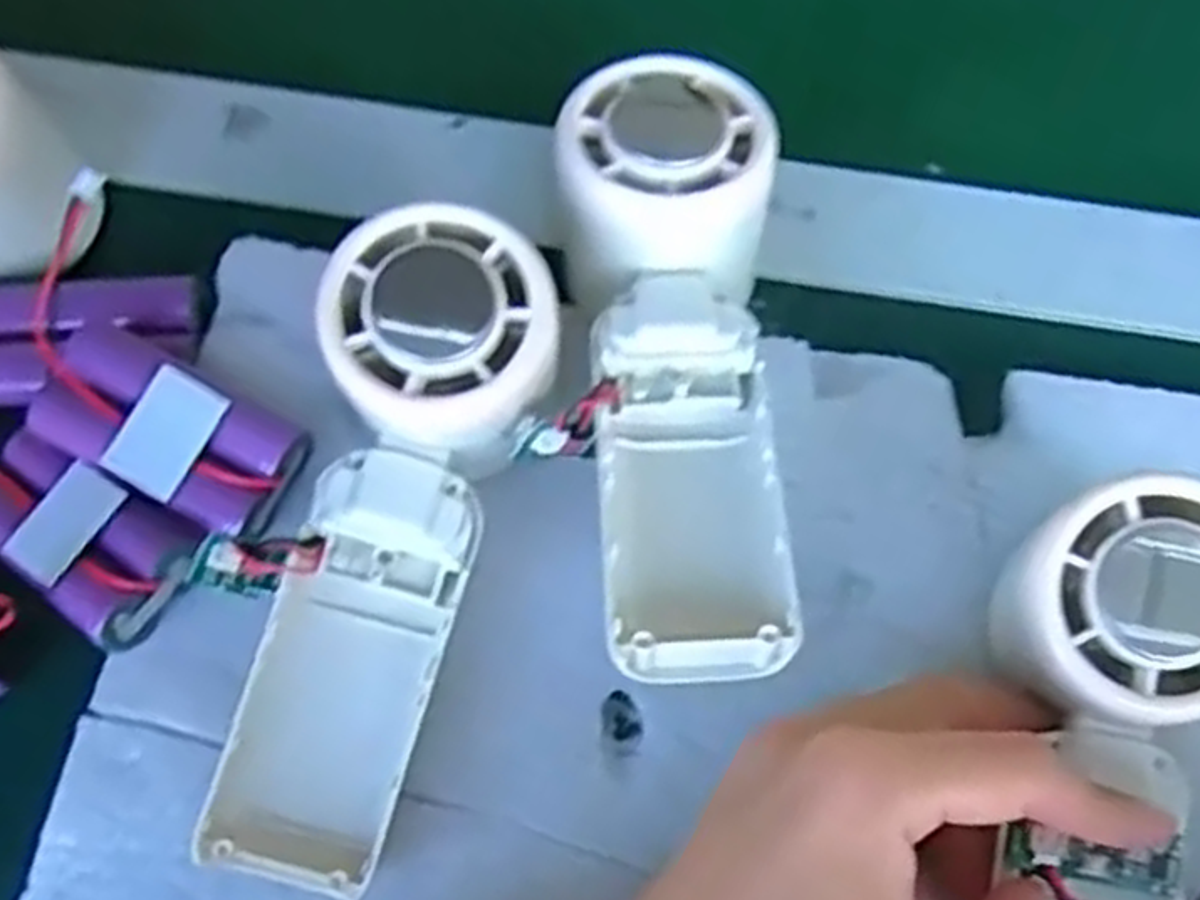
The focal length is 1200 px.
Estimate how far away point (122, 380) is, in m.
0.308
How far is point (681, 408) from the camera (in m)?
0.287
